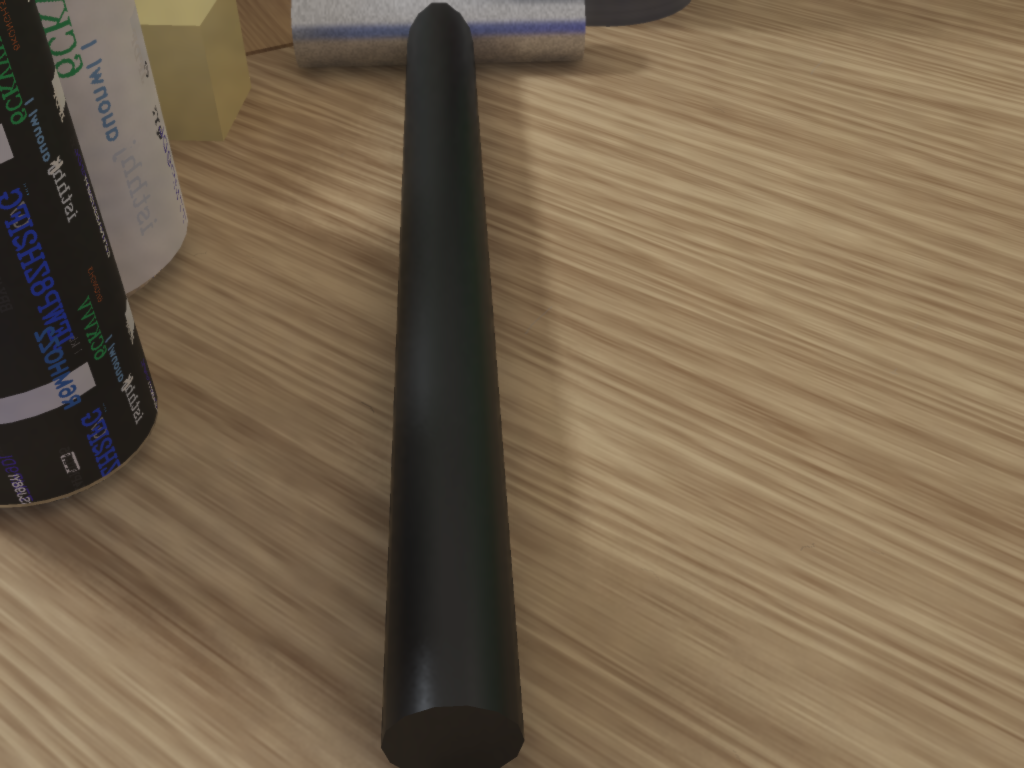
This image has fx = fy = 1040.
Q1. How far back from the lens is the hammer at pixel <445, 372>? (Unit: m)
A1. 0.235 metres

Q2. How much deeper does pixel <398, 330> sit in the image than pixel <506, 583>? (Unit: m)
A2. 0.060 metres

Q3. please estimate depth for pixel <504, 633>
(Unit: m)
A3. 0.189 metres

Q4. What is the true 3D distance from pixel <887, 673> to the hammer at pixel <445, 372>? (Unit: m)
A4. 0.111 metres

